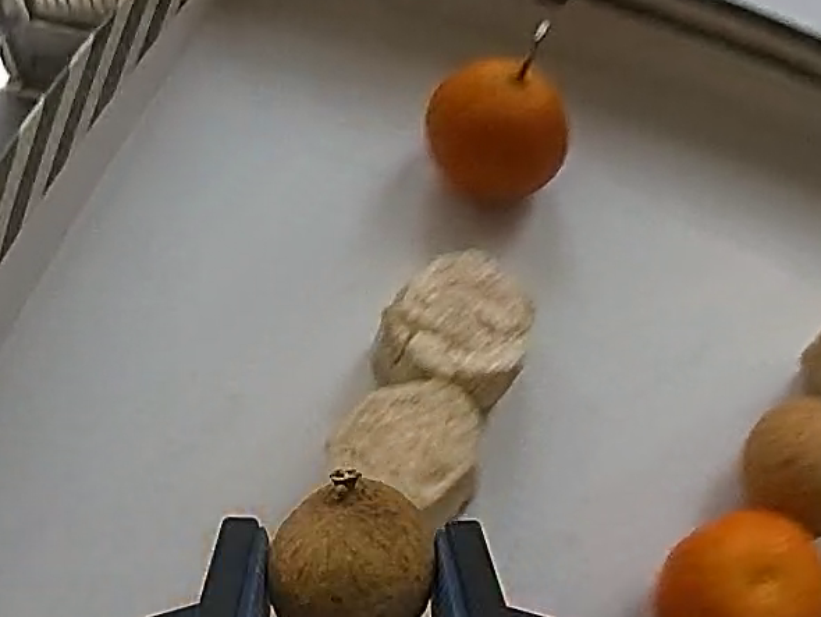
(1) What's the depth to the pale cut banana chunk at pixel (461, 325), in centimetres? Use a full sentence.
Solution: Seen from the camera, the pale cut banana chunk at pixel (461, 325) lies at a depth of 16.2 cm.
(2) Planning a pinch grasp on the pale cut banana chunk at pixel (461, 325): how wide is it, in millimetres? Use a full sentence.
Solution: The pale cut banana chunk at pixel (461, 325) has a width of 28 mm.
